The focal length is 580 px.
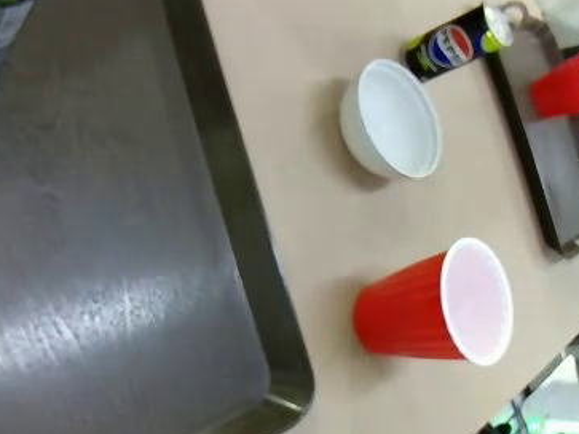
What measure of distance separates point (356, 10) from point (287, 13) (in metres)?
0.111

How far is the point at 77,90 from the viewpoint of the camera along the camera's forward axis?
1.207ft

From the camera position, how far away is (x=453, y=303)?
0.466 meters

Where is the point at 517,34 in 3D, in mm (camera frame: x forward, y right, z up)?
(859, 365, 302)

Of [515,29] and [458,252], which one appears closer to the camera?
[458,252]

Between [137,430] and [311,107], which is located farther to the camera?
[311,107]

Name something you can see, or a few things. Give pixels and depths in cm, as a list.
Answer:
- counter (273, 107): 51.0 cm
- can (460, 45): 57.3 cm

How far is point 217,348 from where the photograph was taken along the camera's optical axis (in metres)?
0.400

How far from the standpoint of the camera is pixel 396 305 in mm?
451

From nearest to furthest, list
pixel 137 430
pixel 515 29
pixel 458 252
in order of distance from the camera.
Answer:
pixel 137 430 < pixel 458 252 < pixel 515 29

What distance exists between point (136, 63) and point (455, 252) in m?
0.282

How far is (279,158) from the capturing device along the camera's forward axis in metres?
0.500

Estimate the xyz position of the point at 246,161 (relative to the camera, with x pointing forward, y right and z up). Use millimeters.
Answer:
(418, -31, 40)

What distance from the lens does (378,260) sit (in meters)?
0.552

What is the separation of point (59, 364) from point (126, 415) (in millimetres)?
56

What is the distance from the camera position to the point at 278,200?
483 mm

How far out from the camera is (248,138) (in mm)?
473

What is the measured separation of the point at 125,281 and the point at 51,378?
0.263 feet
